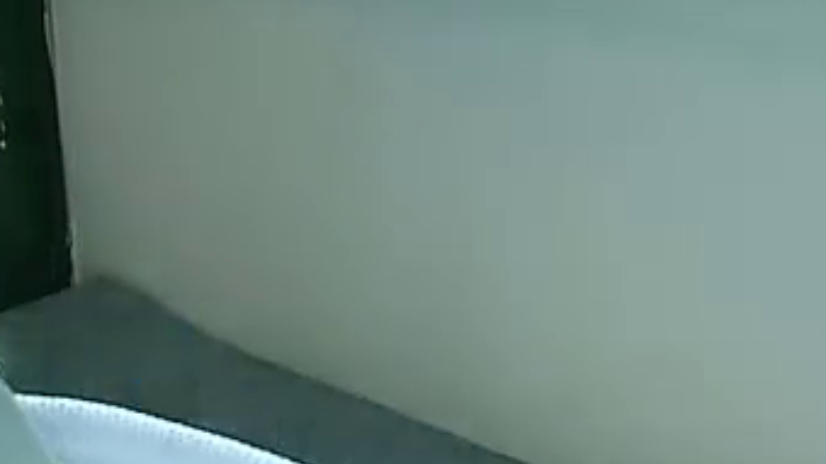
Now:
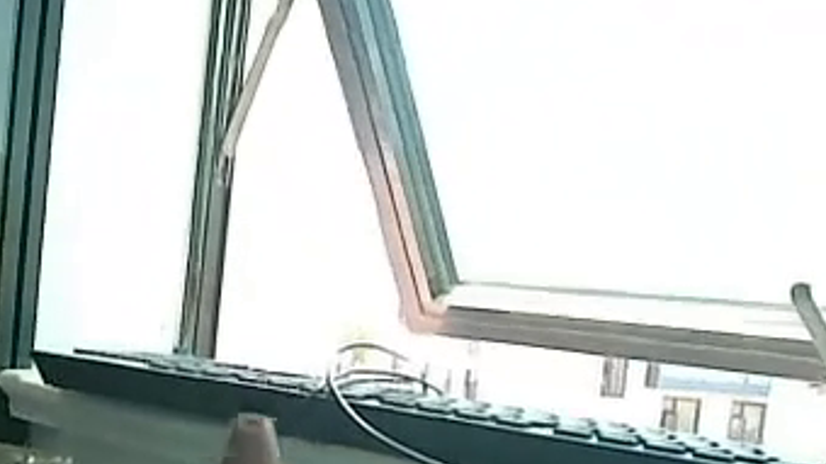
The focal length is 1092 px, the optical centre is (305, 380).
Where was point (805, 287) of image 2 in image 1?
out of view
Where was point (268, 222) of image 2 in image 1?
out of view
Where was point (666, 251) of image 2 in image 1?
out of view
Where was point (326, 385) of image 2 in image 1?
out of view
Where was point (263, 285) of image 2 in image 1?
out of view
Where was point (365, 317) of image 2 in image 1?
out of view
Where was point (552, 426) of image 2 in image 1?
out of view
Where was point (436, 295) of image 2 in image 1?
out of view
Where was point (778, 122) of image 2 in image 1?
out of view
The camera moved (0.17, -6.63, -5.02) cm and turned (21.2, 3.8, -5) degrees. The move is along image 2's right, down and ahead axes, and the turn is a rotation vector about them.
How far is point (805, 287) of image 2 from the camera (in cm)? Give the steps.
In image 1: out of view, so can't triangulate
Depth: about 78.1 cm
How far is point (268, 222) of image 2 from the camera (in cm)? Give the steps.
In image 1: out of view, so can't triangulate
Depth: about 98.7 cm
